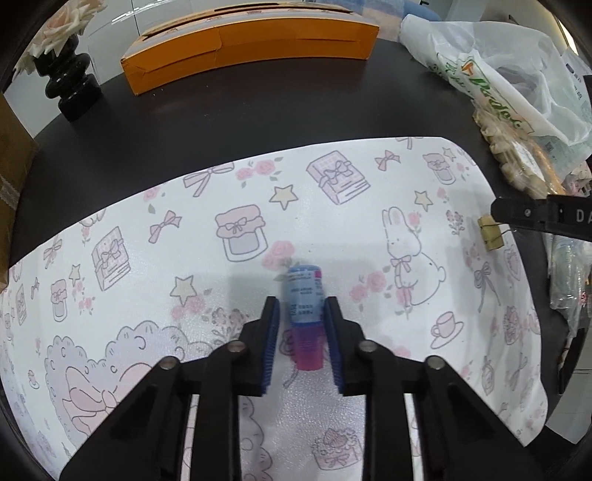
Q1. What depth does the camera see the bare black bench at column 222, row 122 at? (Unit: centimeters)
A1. 16.2 cm.

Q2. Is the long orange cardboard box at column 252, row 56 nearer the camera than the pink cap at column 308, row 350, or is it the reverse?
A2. The pink cap.

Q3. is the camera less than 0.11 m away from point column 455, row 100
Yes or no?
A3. No.

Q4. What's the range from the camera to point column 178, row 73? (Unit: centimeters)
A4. 17.5 cm.

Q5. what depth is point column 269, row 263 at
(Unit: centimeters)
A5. 12.9 cm.

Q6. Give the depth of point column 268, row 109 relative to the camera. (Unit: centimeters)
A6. 17.2 cm.

